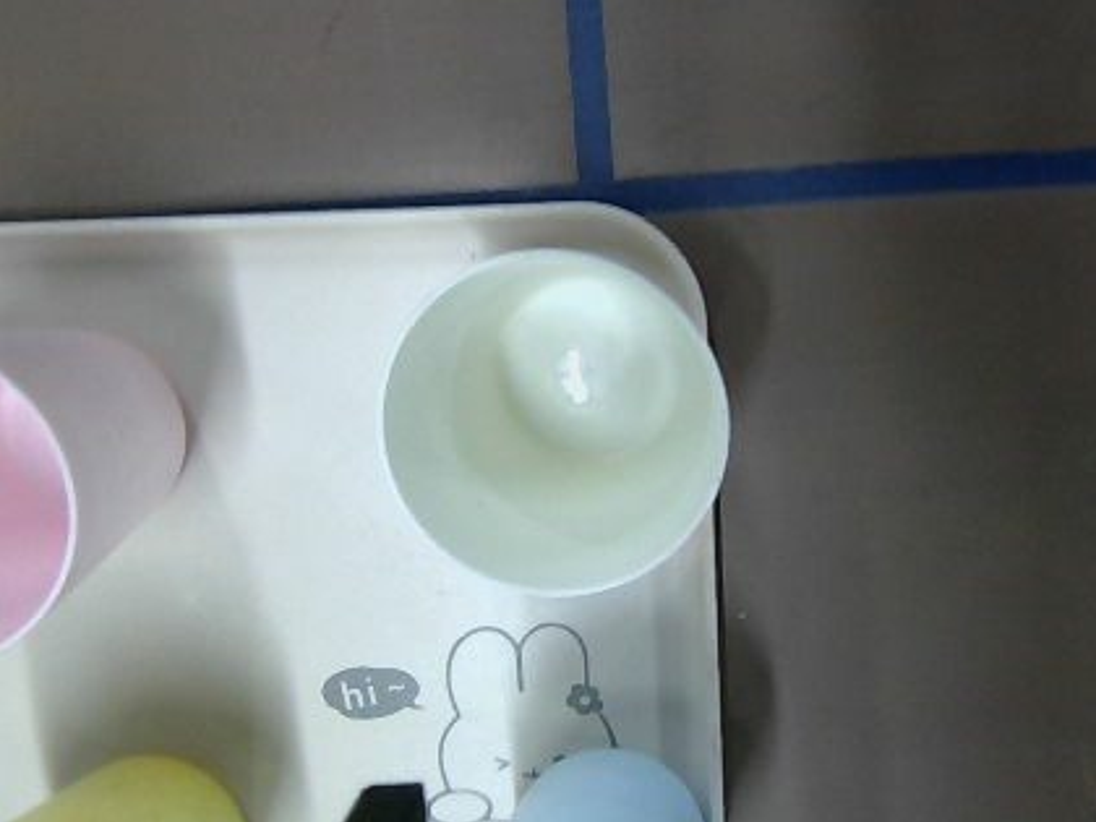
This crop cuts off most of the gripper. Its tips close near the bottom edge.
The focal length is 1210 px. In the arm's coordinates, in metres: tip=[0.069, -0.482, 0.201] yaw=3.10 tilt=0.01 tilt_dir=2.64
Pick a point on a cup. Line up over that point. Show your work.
Cup: pixel (9, 504)
Going straight down, the gripper lands at: (756, 491)
Error right in the image ≈ -0.203 m
Error up in the image ≈ 0.007 m
Image right, in the arm's axes = (cos(yaw), sin(yaw)) = (cos(3.10), sin(3.10)) = (-0.999, 0.042)
Image up, in the arm's axes = (-sin(yaw), cos(yaw)) = (-0.042, -0.999)
Move = error right × image right + error up × image up = -0.203 × (-0.999, 0.042) + 0.007 × (-0.042, -0.999) = (0.203, -0.016) m
Target = tip + move = (0.069, -0.482) + (0.203, -0.016) = (0.272, -0.498) m
Length of the move = √(0.203² + (-0.016)²) = 0.204 m
Lined up to begin with (within 0.02 m)? 0.204 ≥ 0.02, so no
